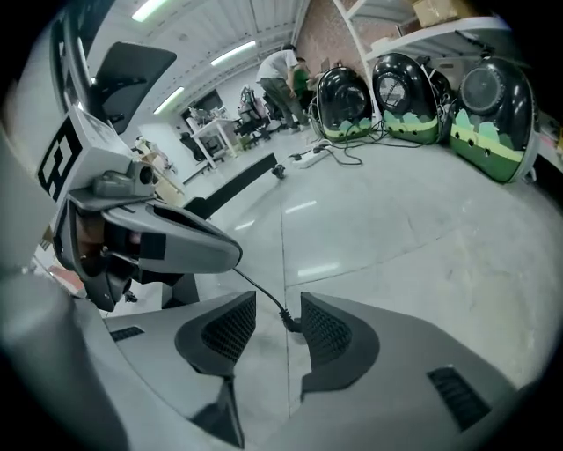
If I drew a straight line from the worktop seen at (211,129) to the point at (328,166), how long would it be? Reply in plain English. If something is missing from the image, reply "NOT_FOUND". Somewhere around 252.5 cm.
